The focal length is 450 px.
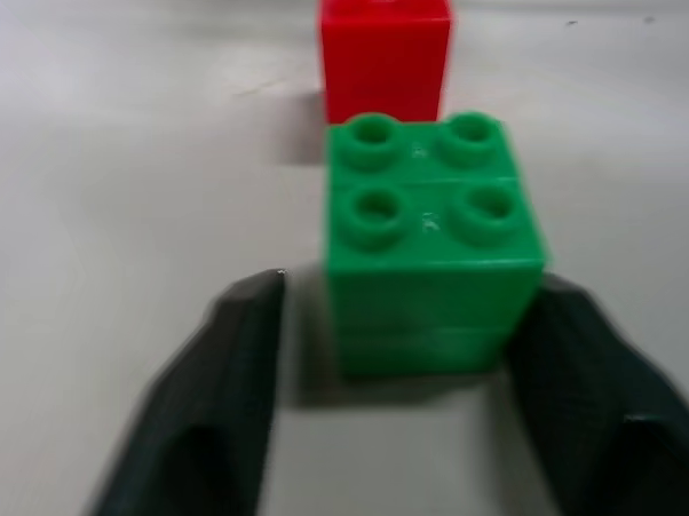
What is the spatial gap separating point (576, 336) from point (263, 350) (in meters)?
0.052

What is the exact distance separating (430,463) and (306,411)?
0.024 m

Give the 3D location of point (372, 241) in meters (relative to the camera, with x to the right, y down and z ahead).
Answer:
(0.004, -0.002, 0.066)

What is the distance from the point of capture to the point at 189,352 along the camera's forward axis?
0.071 metres

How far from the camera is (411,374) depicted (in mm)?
88

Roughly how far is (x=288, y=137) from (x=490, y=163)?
7.0cm

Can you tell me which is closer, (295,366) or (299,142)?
(295,366)

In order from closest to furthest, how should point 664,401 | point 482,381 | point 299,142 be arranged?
point 664,401, point 482,381, point 299,142

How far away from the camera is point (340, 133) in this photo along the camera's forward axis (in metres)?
0.084

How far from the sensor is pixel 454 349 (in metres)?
0.081

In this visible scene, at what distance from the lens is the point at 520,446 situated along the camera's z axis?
0.080 meters

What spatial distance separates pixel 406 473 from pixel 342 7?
0.099m

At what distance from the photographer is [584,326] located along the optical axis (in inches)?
2.93

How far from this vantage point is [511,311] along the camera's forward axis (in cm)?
7.4

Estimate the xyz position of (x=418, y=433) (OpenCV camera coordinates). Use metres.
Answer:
(0.013, 0.032, 0.082)

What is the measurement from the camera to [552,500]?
2.94 inches

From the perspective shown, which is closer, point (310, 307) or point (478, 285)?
point (478, 285)

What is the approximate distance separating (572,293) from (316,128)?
0.083 metres

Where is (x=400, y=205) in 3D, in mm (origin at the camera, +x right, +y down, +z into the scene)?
(8, -8, 68)

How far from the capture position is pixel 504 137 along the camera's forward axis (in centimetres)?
7.9

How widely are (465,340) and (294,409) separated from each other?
34 millimetres

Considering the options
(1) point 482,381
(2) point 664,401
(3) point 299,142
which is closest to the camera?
(2) point 664,401
